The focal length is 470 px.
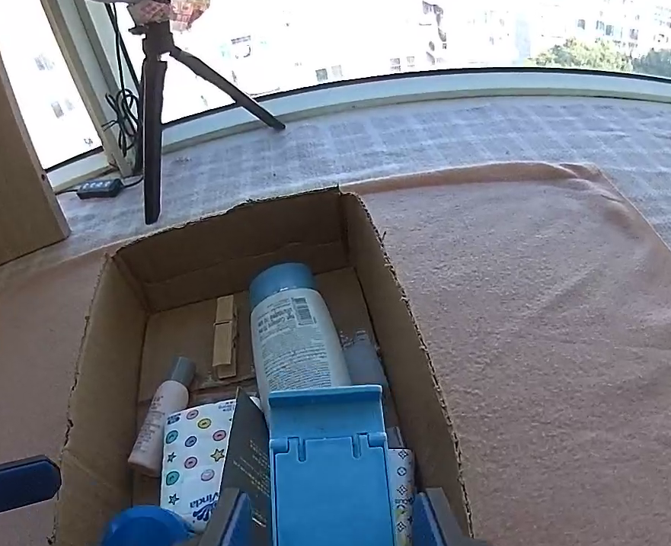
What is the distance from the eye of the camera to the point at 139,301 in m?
0.317

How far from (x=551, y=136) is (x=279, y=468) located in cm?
47.2

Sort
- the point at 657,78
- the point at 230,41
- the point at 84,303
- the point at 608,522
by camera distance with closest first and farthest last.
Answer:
the point at 608,522
the point at 84,303
the point at 230,41
the point at 657,78

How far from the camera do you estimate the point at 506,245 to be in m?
0.335

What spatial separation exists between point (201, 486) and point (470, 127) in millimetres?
445

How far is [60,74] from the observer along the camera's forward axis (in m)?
0.483

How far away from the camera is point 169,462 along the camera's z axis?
206 millimetres

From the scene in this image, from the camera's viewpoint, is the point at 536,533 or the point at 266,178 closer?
the point at 536,533

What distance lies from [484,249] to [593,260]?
85 mm

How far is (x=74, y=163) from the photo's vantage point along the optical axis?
0.562 metres

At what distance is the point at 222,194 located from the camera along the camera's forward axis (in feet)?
1.476

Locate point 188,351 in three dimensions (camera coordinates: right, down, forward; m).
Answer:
(-0.096, 0.049, 0.294)

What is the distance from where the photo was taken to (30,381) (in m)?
0.309

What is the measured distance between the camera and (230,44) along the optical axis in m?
0.522

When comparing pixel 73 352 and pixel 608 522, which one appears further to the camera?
pixel 73 352

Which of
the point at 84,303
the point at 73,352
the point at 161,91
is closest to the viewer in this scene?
the point at 73,352

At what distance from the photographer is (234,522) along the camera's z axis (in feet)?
0.306

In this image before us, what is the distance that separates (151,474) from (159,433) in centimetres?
2.5

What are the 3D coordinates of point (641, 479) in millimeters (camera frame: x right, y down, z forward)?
(165, 99, 193)

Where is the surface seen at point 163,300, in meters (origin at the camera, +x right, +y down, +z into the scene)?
(-0.124, 0.016, 0.323)

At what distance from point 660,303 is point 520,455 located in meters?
0.164

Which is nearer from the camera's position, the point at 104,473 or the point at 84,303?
the point at 104,473

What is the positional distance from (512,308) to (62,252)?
1.418ft
